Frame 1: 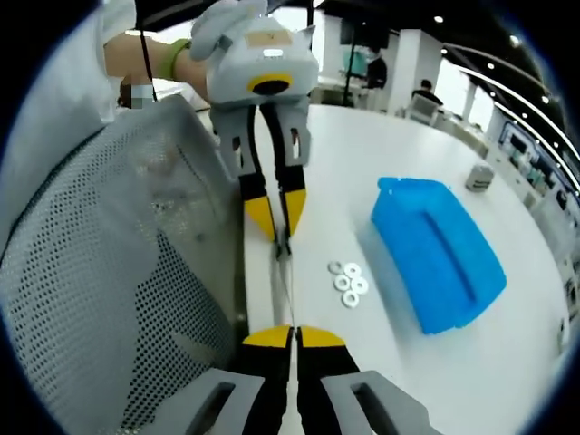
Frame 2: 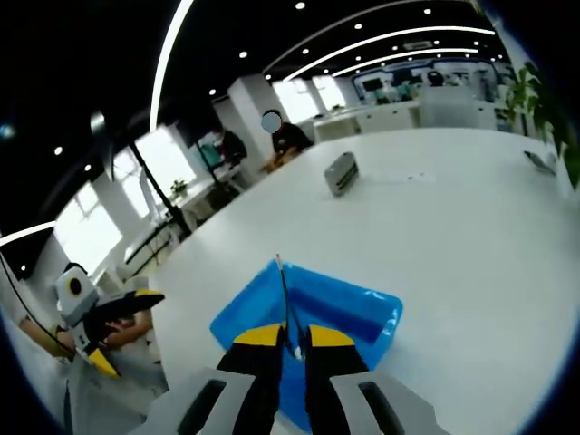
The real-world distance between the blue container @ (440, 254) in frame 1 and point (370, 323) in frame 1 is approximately 134 mm.
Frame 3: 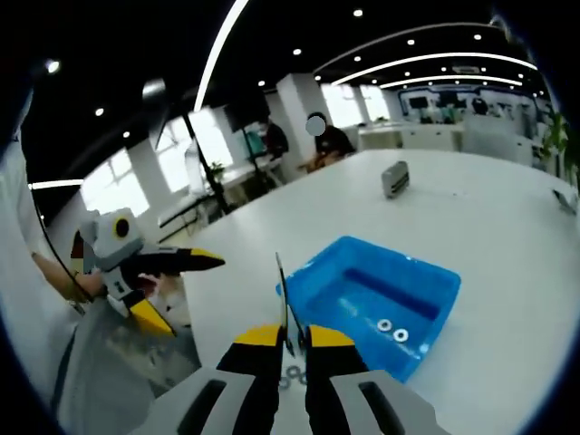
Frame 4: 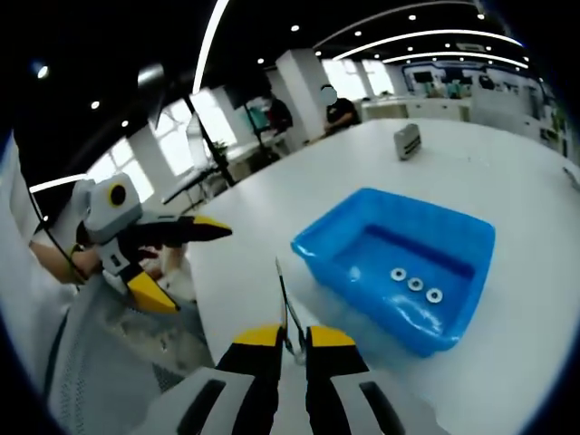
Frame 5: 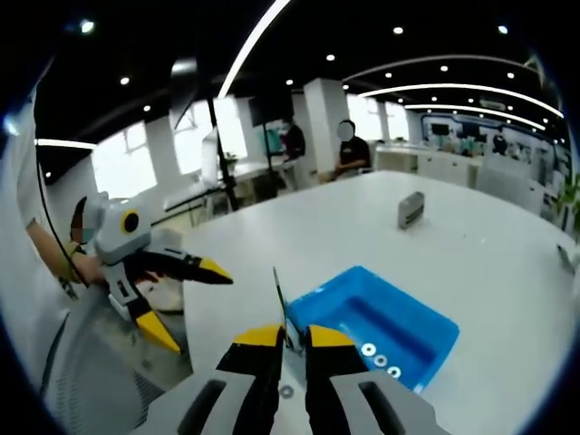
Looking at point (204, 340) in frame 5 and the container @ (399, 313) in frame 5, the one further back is point (204, 340) in frame 5.
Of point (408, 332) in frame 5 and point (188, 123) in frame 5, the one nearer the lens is point (408, 332) in frame 5.
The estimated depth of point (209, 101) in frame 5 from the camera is 689 mm.
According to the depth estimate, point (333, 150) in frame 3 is 2026 mm from the camera.
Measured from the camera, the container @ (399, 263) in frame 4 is 178 mm away.
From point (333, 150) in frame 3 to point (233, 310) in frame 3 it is 2123 mm.
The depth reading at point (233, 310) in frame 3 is 272 mm.
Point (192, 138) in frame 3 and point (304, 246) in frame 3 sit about 778 mm from each other.
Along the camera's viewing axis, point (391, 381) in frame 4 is 45 mm out.
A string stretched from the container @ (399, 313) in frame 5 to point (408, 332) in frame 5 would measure 28 mm.
